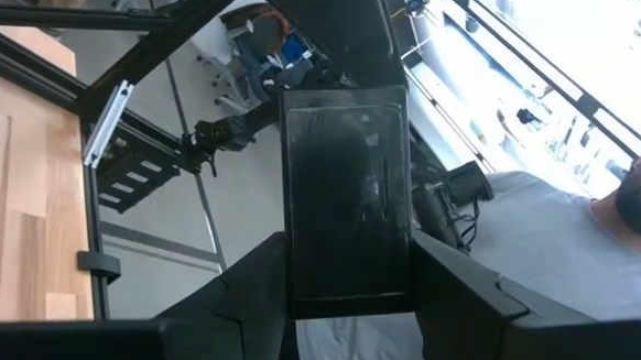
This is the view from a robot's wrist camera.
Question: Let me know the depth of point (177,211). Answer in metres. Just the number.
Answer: 2.28

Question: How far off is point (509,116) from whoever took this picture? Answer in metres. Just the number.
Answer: 3.92

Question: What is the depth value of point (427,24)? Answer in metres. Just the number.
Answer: 4.73

